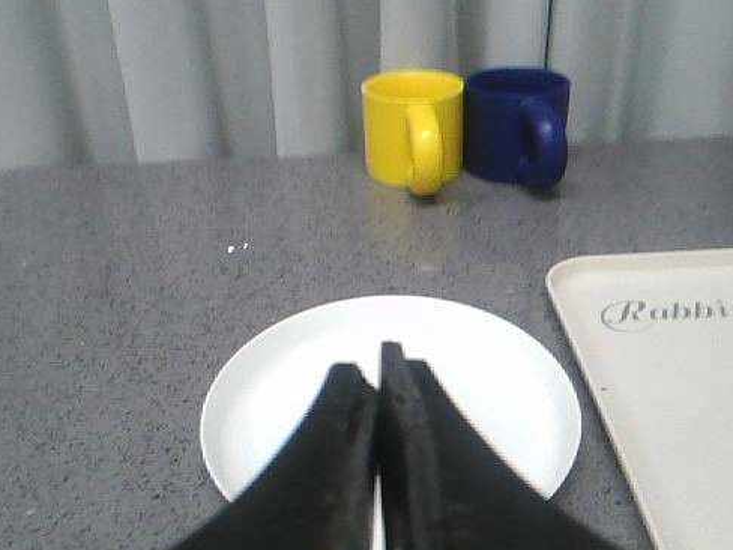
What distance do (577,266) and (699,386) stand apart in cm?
12.1

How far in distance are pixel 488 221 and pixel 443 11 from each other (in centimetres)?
21.7

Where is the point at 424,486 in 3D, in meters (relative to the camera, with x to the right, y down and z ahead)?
(0.006, 0.024, 0.084)

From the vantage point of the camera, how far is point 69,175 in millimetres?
705

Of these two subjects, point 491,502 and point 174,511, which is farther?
point 174,511

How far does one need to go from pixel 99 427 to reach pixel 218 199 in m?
0.28

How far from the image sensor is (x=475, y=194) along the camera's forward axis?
615mm

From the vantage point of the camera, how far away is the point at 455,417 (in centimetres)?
10.0

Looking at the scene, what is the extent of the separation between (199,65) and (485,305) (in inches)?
15.06

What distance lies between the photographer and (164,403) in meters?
0.41

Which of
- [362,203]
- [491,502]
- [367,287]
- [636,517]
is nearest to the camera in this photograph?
[491,502]

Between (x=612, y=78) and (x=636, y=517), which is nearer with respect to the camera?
(x=636, y=517)

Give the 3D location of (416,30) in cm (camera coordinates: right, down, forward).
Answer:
(4.6, -22.1, 65.8)

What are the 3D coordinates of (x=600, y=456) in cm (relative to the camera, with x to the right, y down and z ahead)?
(11.3, 8.7, 36.0)

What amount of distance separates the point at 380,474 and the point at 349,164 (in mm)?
589

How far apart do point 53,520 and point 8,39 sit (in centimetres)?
49.1

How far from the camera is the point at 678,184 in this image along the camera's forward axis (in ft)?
2.00

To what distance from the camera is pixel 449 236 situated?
0.56m

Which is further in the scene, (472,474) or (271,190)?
(271,190)

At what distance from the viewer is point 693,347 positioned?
1.376 ft

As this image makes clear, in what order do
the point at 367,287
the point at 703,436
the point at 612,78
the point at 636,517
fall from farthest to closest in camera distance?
1. the point at 612,78
2. the point at 367,287
3. the point at 703,436
4. the point at 636,517

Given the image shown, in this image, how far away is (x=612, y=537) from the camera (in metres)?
0.32

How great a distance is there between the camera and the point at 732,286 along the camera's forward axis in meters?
0.47
